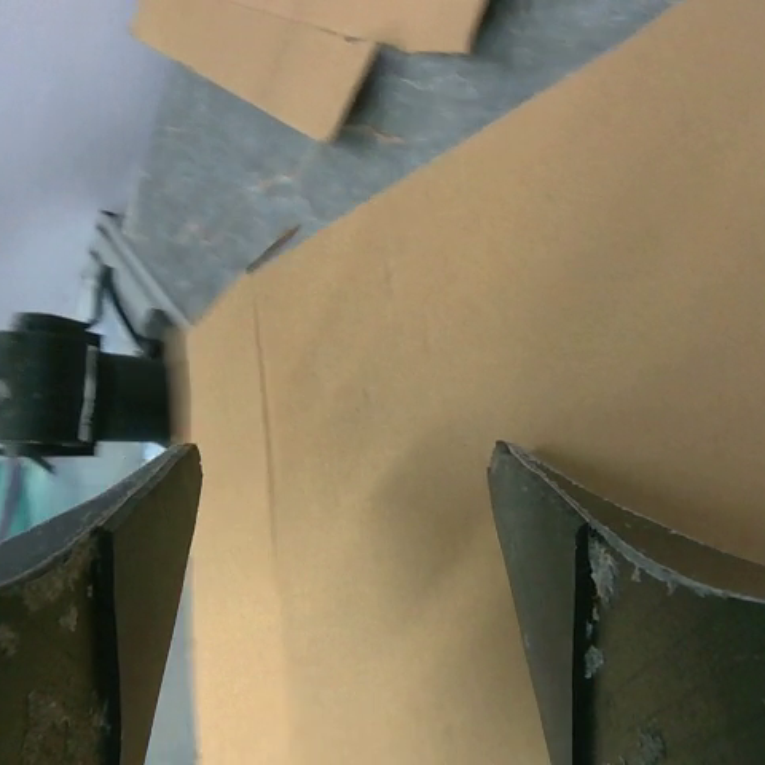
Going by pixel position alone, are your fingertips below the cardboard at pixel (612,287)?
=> Yes.
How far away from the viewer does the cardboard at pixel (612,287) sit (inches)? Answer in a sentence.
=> From the viewpoint of this photo, the cardboard at pixel (612,287) is 5.8 inches away.
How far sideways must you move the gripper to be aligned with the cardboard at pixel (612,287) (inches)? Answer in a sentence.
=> With respect to the gripper tips, the lateral displacement of the cardboard at pixel (612,287) is 2.5 inches to the right.
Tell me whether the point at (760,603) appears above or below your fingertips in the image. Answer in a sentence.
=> In the image, the point at (760,603) is below the fingertips.
